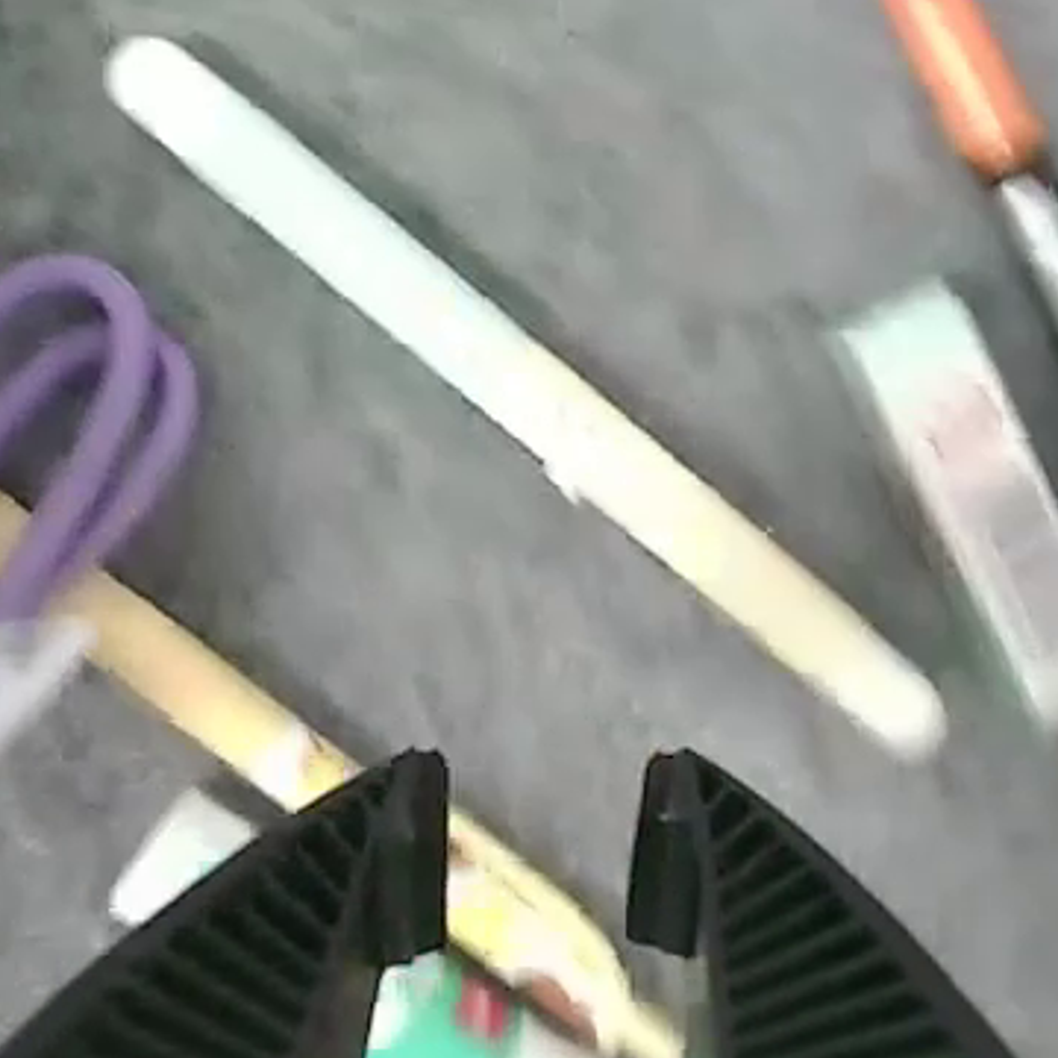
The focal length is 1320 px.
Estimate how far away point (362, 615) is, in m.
0.196
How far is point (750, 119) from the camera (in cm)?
18.9
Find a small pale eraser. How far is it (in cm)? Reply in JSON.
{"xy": [921, 365], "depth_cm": 18.0}
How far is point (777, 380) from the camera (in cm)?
19.5
